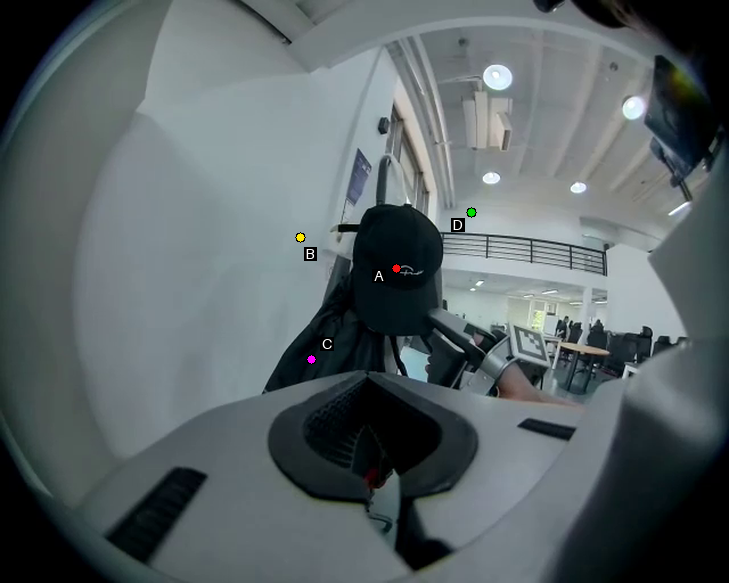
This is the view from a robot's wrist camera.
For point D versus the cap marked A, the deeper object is point D.
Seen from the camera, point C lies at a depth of 26.6 cm.
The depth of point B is 84.7 cm.
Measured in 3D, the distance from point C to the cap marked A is 20.9 cm.
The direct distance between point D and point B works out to 642.9 cm.
